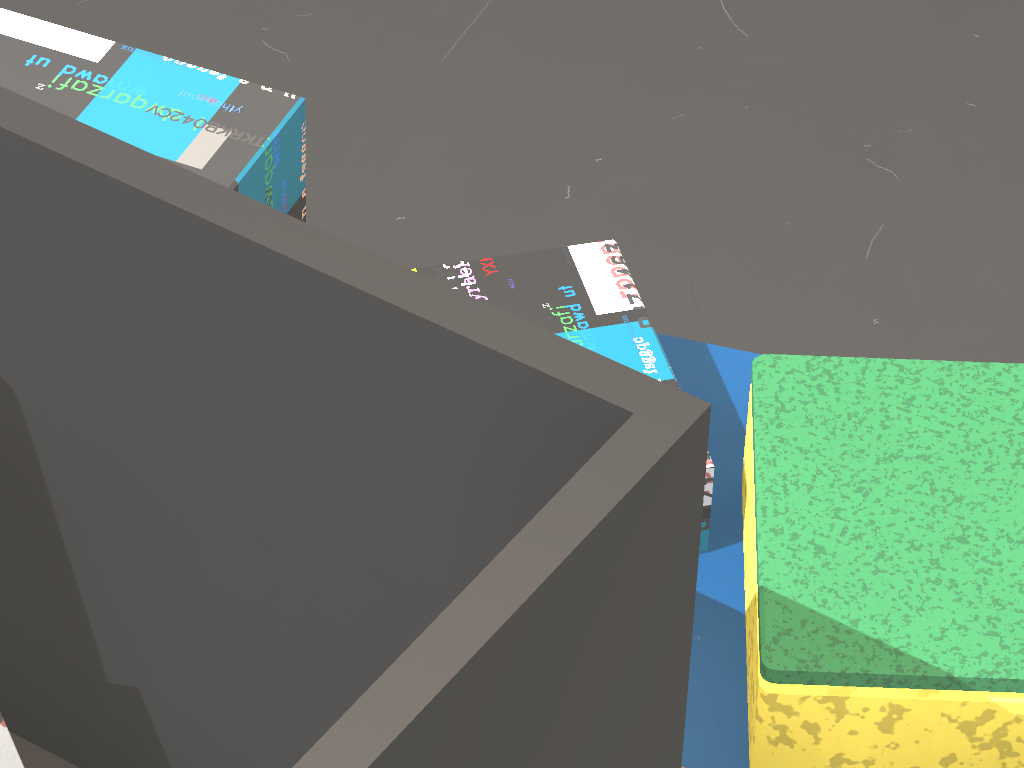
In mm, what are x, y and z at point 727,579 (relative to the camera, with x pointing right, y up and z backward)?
(48, -44, -934)

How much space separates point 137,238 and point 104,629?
110 mm

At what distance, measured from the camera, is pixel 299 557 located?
2.612ft

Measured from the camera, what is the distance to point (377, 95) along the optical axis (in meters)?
2.293

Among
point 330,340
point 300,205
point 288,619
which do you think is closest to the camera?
point 330,340

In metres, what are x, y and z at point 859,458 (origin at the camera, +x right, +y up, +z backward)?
(0.076, -0.016, -0.908)

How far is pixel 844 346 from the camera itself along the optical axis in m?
2.146

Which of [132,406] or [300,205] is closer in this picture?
[132,406]

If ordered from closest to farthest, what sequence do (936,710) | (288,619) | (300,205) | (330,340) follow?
(330,340)
(288,619)
(936,710)
(300,205)

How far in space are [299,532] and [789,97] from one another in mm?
1534

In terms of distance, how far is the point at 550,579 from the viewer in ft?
2.263

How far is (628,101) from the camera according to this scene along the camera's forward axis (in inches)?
90.37

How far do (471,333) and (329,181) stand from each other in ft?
4.944

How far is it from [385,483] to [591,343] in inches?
7.43

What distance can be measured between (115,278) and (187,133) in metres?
0.154

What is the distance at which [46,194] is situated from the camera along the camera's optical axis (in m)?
0.778

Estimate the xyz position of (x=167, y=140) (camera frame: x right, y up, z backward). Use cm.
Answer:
(-7.7, 5.4, -92.8)

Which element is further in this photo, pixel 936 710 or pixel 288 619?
pixel 936 710

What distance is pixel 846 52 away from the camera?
233.5cm

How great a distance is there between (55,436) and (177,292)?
6.1 cm

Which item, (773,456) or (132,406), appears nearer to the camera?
(132,406)

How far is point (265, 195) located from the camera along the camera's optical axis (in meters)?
0.937

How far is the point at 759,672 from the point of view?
86.9 centimetres
